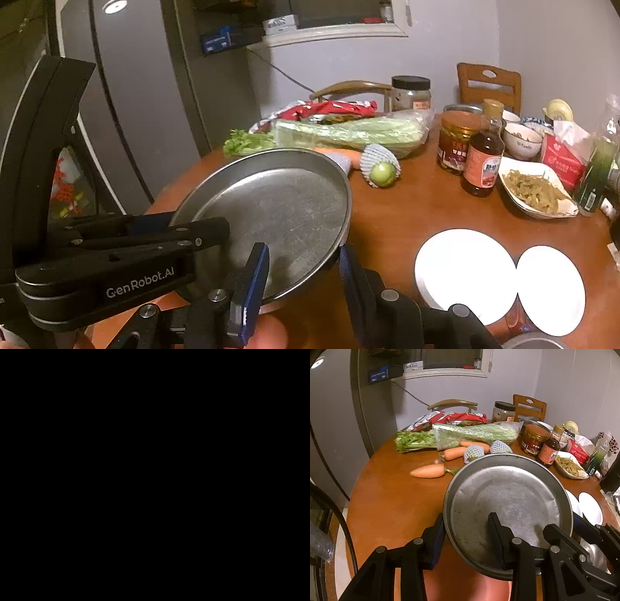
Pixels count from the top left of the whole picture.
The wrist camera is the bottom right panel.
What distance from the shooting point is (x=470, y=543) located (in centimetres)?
11.1

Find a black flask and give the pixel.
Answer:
(619,465)

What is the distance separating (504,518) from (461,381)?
4.313 feet

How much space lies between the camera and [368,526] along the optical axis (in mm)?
207

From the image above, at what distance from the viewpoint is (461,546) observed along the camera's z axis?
107 mm

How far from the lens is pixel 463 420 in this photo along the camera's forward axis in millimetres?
415

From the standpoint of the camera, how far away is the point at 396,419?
3.759 ft

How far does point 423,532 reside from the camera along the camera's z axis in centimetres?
8.9

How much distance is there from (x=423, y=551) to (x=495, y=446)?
1.109 feet

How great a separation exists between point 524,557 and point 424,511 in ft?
0.750

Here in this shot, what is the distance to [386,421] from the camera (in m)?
0.933

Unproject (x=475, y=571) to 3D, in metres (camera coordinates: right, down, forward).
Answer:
(0.015, 0.155, 0.168)

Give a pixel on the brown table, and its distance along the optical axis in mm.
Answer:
(389, 500), 263 mm

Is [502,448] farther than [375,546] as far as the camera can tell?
Yes

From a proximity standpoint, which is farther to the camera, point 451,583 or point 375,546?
point 375,546

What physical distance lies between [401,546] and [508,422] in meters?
0.484

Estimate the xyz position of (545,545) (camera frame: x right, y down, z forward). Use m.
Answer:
(0.084, 0.072, 0.104)

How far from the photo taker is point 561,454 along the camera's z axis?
1.444 feet

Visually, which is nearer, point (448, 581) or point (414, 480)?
point (448, 581)
